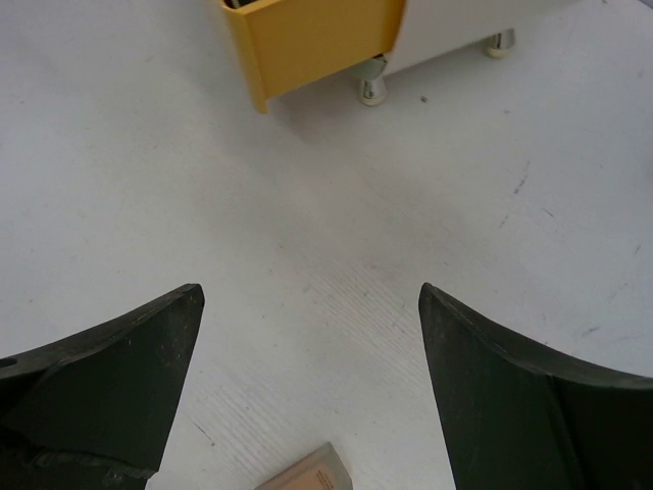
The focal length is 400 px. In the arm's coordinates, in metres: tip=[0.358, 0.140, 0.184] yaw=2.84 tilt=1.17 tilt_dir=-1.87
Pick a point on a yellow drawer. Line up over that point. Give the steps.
Yellow drawer: pixel (315, 37)
Going straight down, the gripper lands at: (317, 331)
Error right in the picture ≈ -0.001 m
Error up in the picture ≈ 0.138 m
Picture right, in the arm's axes = (cos(yaw), sin(yaw)) = (cos(2.84), sin(2.84)) = (-0.955, 0.297)
Picture up, in the arm's axes = (-sin(yaw), cos(yaw)) = (-0.297, -0.955)
Move = error right · picture right + error up · picture up = -0.001 · (-0.955, 0.297) + 0.138 · (-0.297, -0.955) = (-0.040, -0.132) m
New position = tip + move = (0.358, 0.140) + (-0.040, -0.132) = (0.318, 0.008) m
Length of the move = √((-0.040)² + (-0.132)²) = 0.138 m
Lined up to begin with (within 0.02 m)? 0.138 ≥ 0.02, so no
